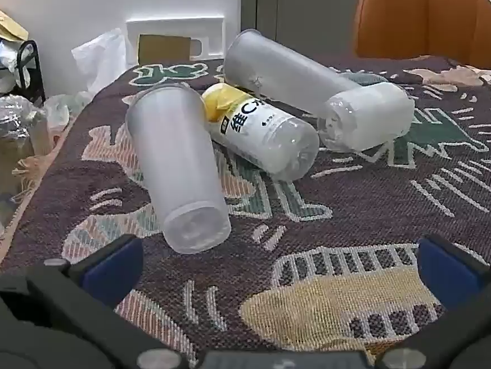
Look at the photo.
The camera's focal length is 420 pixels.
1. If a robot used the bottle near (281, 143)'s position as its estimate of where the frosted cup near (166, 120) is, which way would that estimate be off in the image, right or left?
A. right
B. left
A. right
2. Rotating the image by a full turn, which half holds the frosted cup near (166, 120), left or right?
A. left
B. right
A. left
